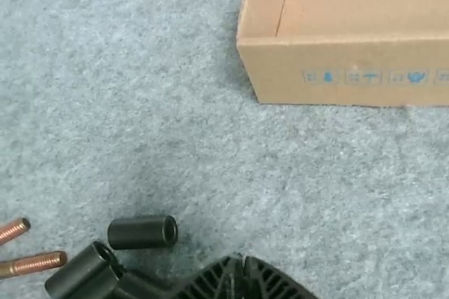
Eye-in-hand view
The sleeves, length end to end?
Based on the photo, the length of the sleeves is estimated at 38 mm.
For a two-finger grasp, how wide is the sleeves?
The sleeves have a width of 17 mm.
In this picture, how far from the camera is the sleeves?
The scene depth at the sleeves is 196 mm.
